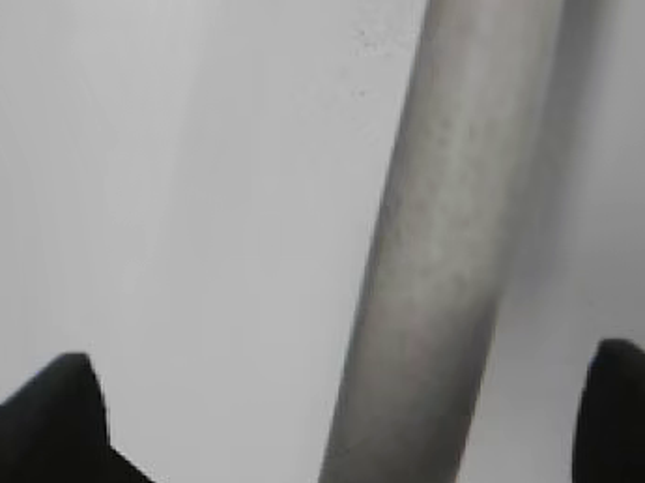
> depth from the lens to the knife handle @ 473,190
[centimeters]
11.8 cm
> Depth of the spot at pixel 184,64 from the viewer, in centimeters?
25.9 cm
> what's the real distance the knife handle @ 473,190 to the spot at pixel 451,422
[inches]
1.3 in
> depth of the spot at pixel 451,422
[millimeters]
127 mm
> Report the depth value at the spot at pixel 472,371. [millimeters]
126 mm
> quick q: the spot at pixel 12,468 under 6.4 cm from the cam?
no
